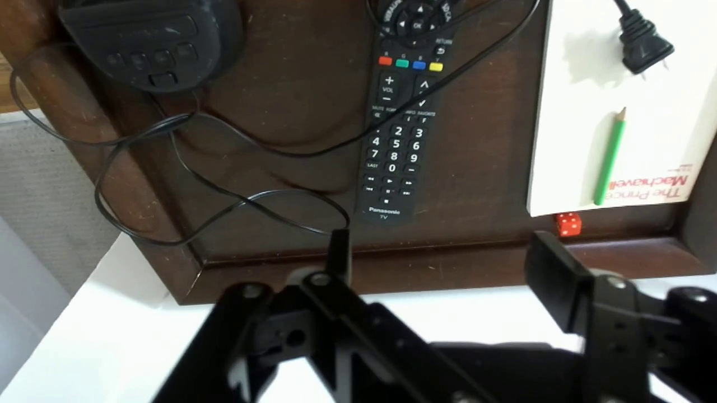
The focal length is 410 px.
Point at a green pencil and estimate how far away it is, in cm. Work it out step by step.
Pixel: (610, 157)
Edges: (596, 205), (624, 107)
Span in pixels = sqrt((624 - 596)^2 + (205 - 107)^2) = 102 px
True span ≈ 8.3 cm
Distance = focal length * true span / span in pixels = 410 * 8.3 / 102 = 33.4 cm
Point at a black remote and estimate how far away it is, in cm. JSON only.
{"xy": [394, 143], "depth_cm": 29.2}
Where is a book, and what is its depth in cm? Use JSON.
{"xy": [583, 135], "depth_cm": 30.7}
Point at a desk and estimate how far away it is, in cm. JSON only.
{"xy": [476, 167], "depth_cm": 33.5}
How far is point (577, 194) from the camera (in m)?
0.34
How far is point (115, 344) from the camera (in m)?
0.45
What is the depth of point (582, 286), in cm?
12.5
